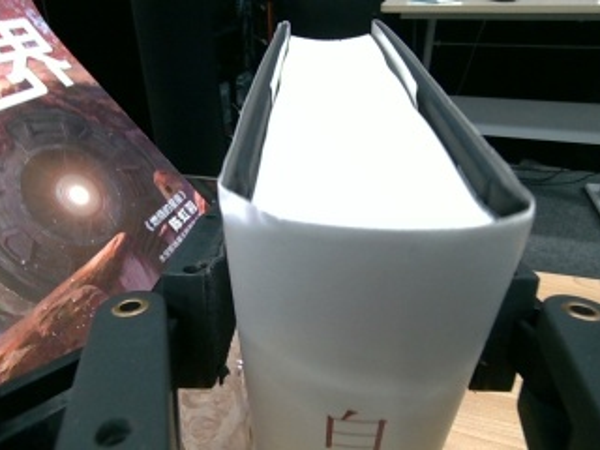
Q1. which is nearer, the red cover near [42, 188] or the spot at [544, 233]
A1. The red cover near [42, 188]

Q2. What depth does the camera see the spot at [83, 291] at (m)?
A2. 0.18 metres

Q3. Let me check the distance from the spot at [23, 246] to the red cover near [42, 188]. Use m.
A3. 0.03 metres

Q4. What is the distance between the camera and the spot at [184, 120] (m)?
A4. 1.45 metres

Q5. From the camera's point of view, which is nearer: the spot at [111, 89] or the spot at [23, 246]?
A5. The spot at [23, 246]

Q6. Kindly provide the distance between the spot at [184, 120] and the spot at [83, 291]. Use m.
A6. 1.37 metres

